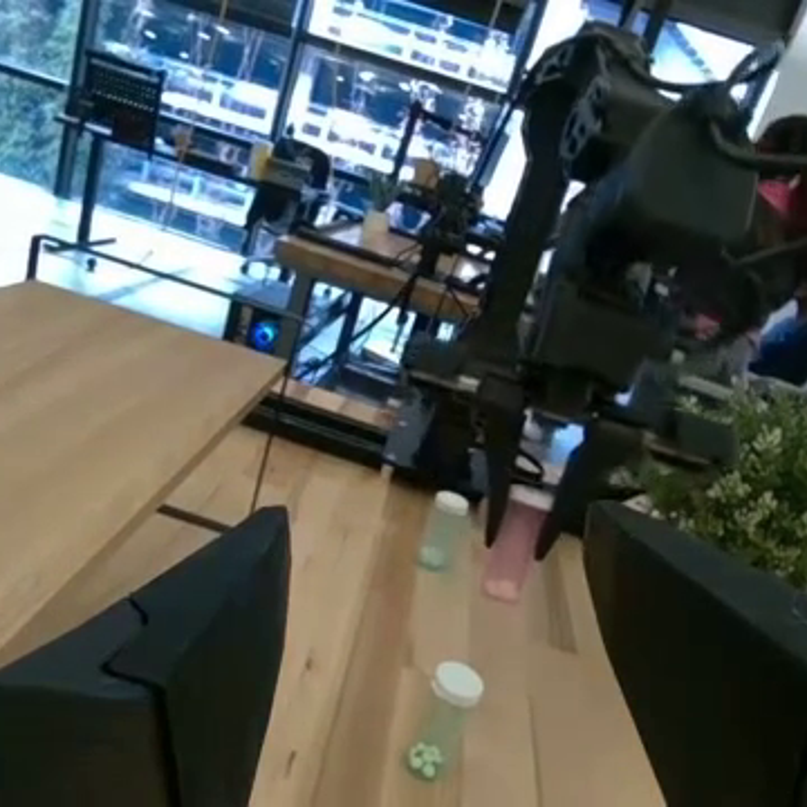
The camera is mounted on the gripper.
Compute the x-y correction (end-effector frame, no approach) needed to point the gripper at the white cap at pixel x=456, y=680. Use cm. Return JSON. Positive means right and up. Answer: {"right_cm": 3.5, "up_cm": -21.2}
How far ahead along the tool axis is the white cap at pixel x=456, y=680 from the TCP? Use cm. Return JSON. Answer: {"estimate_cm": 21.9}
